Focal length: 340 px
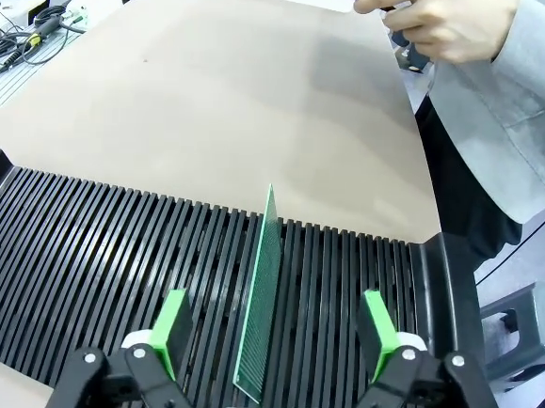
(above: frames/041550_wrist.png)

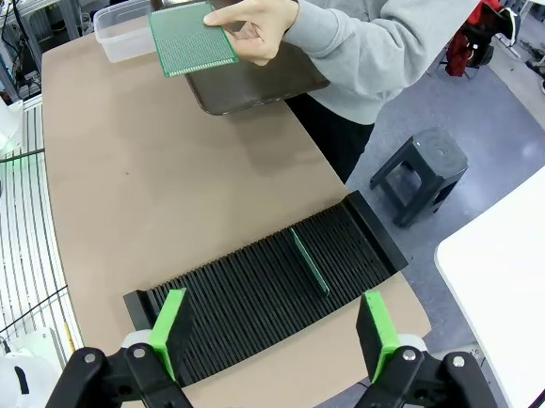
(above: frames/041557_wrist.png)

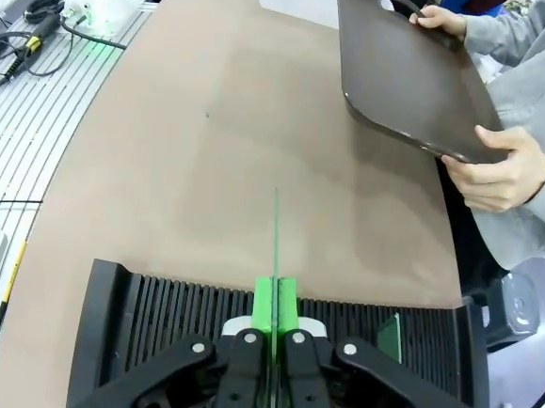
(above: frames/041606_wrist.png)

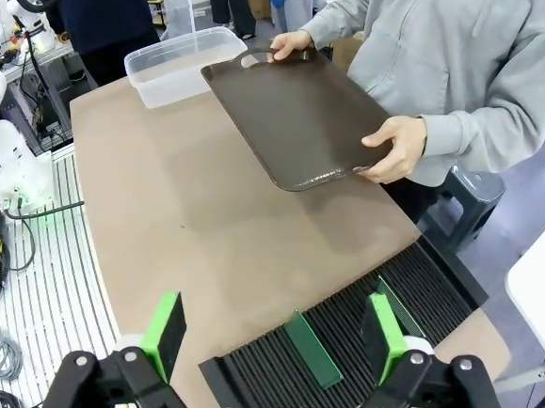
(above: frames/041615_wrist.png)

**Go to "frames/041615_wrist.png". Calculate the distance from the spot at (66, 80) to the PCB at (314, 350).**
around 242.6 centimetres

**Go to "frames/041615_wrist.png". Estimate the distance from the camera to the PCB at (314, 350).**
around 45.3 centimetres

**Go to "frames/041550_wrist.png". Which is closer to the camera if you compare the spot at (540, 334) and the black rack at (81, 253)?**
the black rack at (81, 253)

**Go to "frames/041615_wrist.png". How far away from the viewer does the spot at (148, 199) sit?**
around 68.5 centimetres

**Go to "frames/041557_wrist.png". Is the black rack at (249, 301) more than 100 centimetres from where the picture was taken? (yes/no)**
no

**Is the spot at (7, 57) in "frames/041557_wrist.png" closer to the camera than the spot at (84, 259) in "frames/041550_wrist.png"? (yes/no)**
no

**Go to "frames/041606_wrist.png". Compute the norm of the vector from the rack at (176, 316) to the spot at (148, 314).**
around 2.9 centimetres

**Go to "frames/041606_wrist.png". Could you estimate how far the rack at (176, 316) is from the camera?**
around 32.5 centimetres

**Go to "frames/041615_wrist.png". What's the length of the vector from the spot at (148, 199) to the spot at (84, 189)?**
around 17.7 centimetres

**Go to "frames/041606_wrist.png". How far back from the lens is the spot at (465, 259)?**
around 54.8 centimetres

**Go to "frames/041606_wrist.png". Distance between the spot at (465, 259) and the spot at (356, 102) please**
around 40.8 centimetres

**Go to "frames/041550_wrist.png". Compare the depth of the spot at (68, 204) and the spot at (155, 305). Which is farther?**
the spot at (68, 204)

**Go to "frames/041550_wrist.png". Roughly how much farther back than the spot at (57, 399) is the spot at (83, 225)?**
around 18.4 centimetres

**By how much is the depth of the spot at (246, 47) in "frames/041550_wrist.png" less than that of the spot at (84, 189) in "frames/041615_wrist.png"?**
18.3 centimetres

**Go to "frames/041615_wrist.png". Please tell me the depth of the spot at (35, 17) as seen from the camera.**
around 126.0 centimetres

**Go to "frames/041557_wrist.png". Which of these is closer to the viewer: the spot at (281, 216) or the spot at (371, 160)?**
the spot at (281, 216)

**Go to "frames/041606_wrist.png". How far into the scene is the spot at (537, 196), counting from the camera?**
around 30.8 centimetres

